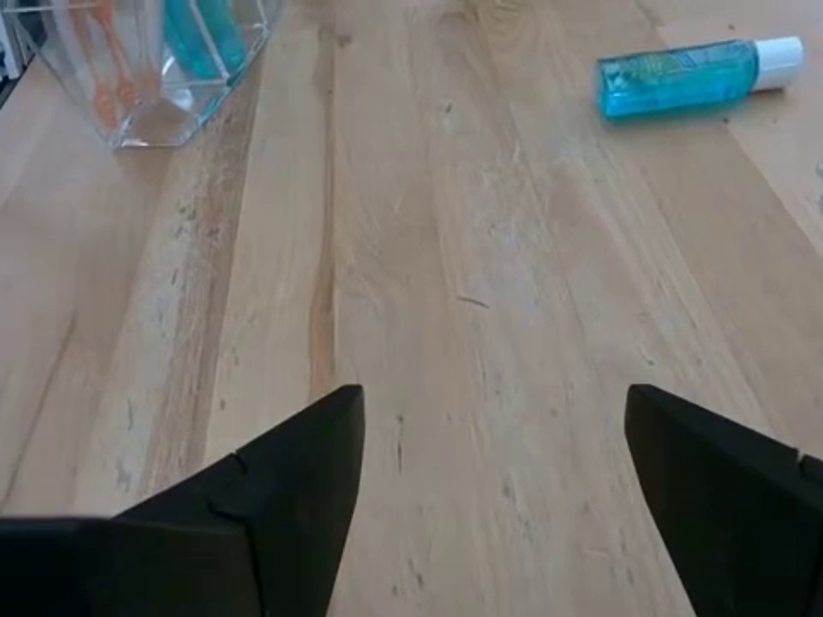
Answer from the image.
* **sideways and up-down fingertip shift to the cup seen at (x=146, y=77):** 18 centimeters to the left / 7 centimeters up
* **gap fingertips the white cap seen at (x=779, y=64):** 25 centimeters
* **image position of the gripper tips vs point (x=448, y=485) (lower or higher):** higher
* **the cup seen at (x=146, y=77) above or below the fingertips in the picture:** above
